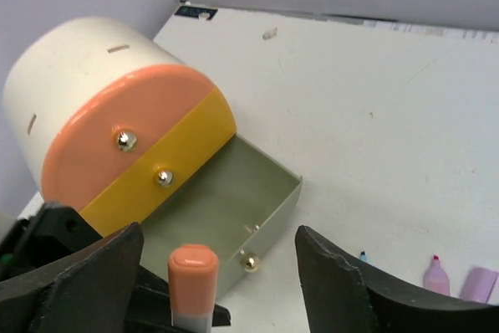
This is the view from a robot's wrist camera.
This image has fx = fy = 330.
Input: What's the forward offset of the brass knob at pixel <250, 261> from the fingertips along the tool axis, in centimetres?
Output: around 10.2 cm
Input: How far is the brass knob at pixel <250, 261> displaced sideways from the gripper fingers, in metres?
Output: 0.027 m right
